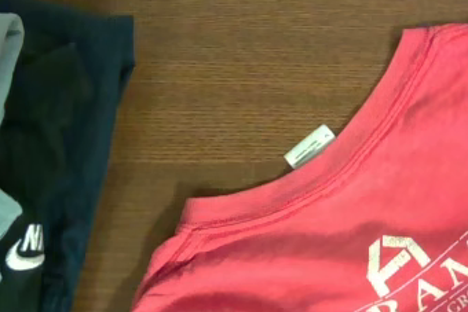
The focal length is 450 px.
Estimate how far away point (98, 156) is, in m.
0.25
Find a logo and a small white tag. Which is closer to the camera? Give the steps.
Logo: pixel (21, 263), depth ~ 23.6 cm
Small white tag: pixel (317, 140), depth ~ 28.4 cm
Comparison: 23.6 < 28.4
Answer: logo
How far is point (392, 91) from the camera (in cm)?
28.4
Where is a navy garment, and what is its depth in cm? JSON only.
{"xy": [61, 28], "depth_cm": 23.8}
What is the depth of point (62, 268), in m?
0.26
